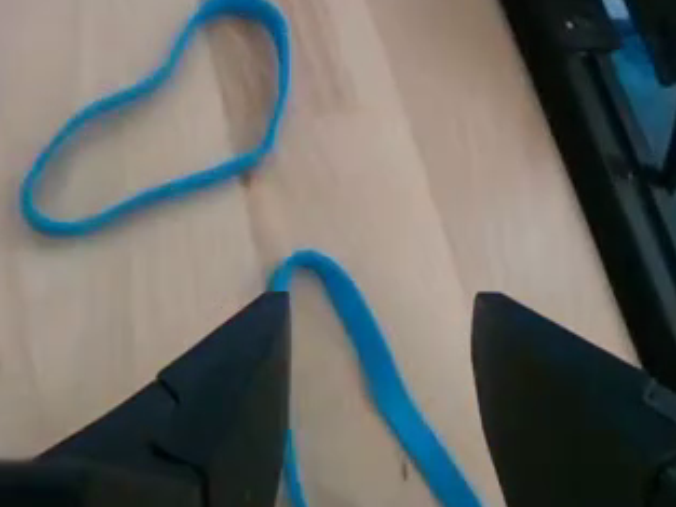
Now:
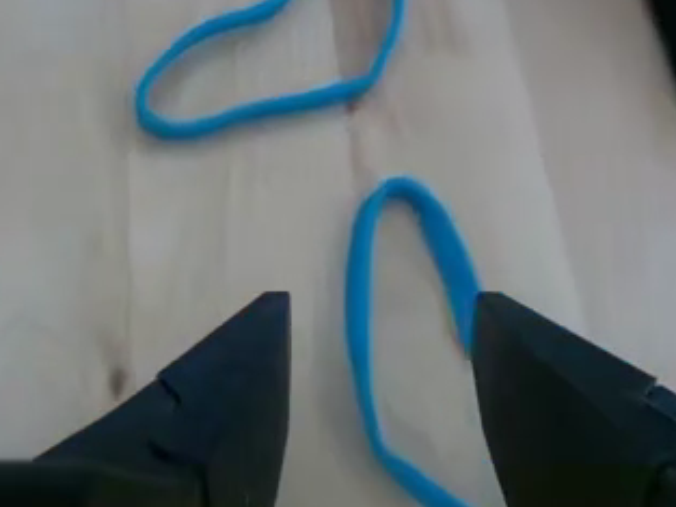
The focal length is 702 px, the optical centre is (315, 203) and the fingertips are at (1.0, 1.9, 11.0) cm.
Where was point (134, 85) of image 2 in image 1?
[19, 182]
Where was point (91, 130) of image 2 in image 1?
out of view
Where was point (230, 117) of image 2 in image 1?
[125, 205]
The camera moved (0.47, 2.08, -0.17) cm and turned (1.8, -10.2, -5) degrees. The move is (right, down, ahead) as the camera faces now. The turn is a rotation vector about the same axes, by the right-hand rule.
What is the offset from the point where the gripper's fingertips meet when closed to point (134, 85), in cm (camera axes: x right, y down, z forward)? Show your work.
In image 1: (19, 182)
Lens distortion: small
Without the rotation = (19, 182) rotated by (-1.8, 10.2, 5) degrees = (159, 186)
Shift in y = 186 - 85 = 101 px
Pixels from centre = 186 - 203 = -17 px
Depth = (focal length * move down - pixels from centre * move ahead) / shift = (702 * 2.08 - (-17) * (-0.17)) / 101 = (1460.16 - 2.89) / 101 = 1457.27 / 101 = 14.4 cm
Right of the camera = (x - centre x) * depth / focal length = (134 - 315) * 14.4 / 702 = -3.7 cm
Down from the camera = (y - centre y) * depth / focal length = (85 - 203) * 14.4 / 702 = -2.4 cm
Offset = (right, down, depth) - fingertips = (-3.7, -2.4, 14.4) - (1.0, 1.9, 11.0) = (-4.7, -4.3, 3.4) cm
Between the fingers? no
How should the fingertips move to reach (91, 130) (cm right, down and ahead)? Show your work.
In image 1: out of view, so can't triangulate
Estimated depth ~ 14.0 cm
Right of the camera = (x - centre x) * depth / focal length = (91 - 315) * 14.0 / 702 = -4.5 cm
Down from the camera = (y - centre y) * depth / focal length = (130 - 203) * 14.0 / 702 = -1.5 cm
Offset = (right, down, depth) - fingertips = (-4.5, -1.5, 14.0) - (1.0, 1.9, 11.0) = (-5.5, -3.4, 3.0) cm
Between the fingers? no
